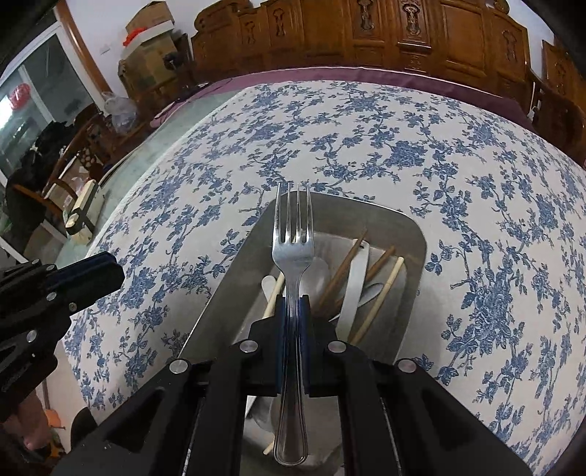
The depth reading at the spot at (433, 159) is 231 millimeters.
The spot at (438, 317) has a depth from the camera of 146 millimeters.
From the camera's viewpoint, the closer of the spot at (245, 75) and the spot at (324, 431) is the spot at (324, 431).
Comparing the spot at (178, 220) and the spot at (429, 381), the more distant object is the spot at (178, 220).
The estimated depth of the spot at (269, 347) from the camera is 80 millimeters.
